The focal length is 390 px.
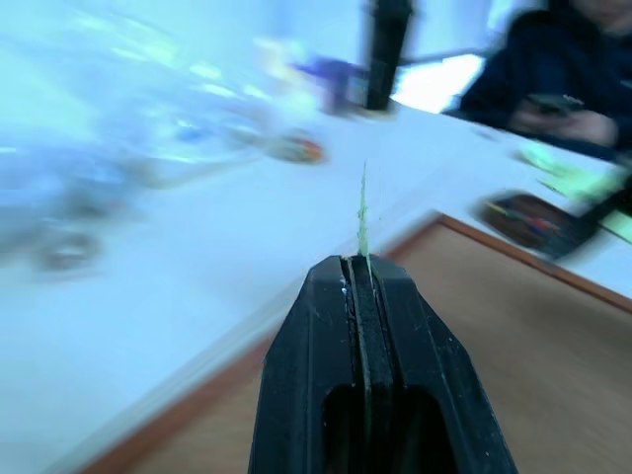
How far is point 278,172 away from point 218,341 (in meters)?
0.272

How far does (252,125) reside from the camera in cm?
48.8

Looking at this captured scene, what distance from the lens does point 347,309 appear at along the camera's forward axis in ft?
0.230

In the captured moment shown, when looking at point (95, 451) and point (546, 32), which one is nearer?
point (95, 451)

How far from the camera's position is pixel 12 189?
12.03 inches

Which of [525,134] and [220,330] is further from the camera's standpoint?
[525,134]

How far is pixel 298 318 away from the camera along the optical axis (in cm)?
7.1

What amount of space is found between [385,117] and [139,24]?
0.461m

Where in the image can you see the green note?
(363, 222)

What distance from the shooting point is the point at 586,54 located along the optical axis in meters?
0.862

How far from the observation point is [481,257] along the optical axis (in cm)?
36.7

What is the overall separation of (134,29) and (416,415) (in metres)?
0.465

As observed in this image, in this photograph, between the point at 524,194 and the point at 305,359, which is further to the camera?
the point at 524,194

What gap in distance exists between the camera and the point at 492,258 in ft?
1.204

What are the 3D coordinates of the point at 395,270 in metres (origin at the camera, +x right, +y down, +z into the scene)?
(0.017, 0.007, 0.082)

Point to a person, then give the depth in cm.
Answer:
(563,70), 87.5 cm

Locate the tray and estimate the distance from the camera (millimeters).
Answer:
[527,216], 440 millimeters

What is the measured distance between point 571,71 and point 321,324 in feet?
3.506

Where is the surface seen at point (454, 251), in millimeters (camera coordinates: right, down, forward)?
(133, 12, 371)

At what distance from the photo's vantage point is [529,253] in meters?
0.377
